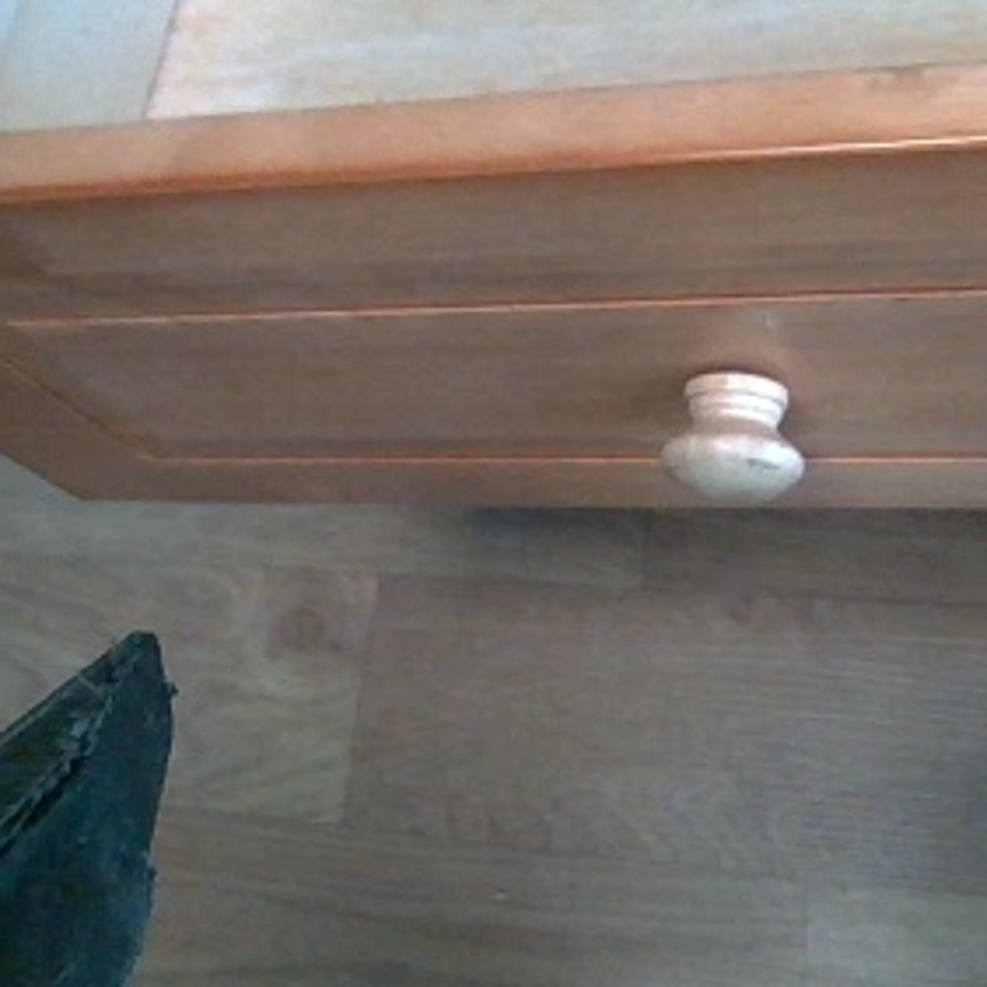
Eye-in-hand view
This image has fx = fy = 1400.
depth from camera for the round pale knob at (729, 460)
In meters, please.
About 0.239 m from the camera.
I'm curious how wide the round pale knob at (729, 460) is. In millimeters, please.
19 mm
